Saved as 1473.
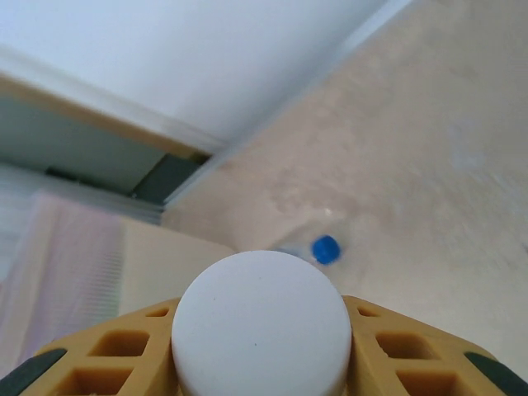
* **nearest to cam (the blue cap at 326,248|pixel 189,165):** blue cap at 326,248
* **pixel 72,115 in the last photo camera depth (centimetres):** 69.0
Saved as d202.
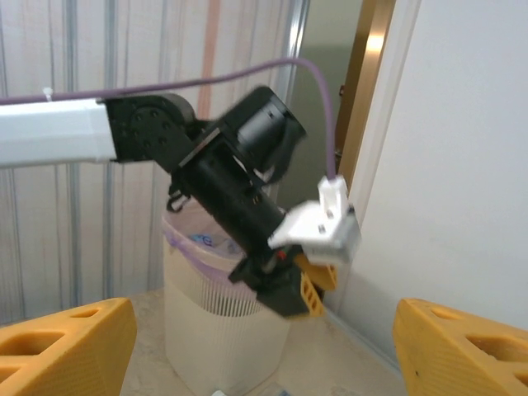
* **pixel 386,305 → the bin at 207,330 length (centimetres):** 50.9
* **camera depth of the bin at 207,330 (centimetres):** 51.0
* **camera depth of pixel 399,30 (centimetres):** 73.8
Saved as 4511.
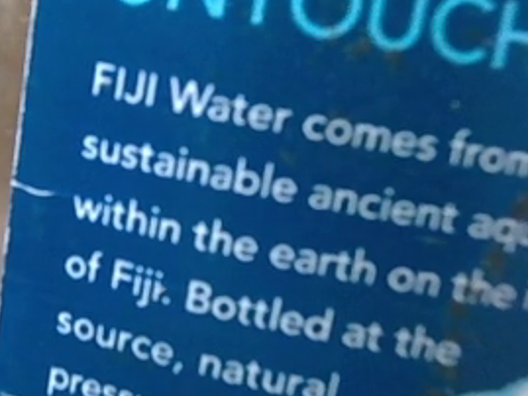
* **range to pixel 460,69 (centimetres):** 4.2
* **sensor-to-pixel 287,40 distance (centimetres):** 4.1
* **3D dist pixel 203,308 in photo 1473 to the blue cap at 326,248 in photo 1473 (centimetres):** 31.1
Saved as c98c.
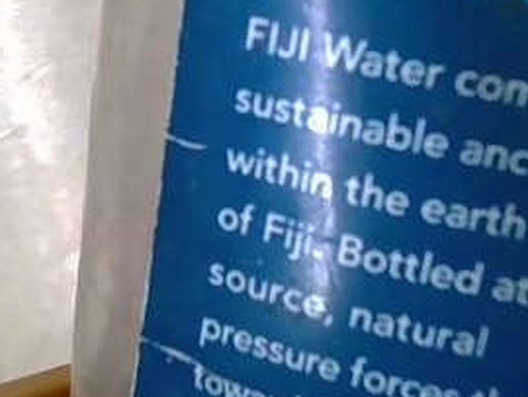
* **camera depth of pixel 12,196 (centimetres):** 11.9
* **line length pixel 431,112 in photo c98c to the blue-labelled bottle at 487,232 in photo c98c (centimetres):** 0.8
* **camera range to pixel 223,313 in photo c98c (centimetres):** 4.8
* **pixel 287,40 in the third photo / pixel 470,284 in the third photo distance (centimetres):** 1.7
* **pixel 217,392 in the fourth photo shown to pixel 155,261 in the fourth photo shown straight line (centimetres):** 0.9
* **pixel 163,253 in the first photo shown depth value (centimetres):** 46.0
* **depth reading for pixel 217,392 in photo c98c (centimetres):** 5.0
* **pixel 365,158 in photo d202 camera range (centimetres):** 84.7
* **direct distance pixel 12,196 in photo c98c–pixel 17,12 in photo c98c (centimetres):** 2.7
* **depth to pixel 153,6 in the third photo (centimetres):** 4.1
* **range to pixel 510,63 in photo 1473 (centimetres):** 29.9
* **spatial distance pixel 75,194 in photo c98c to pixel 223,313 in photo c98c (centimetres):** 7.4
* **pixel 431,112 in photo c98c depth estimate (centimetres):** 4.2
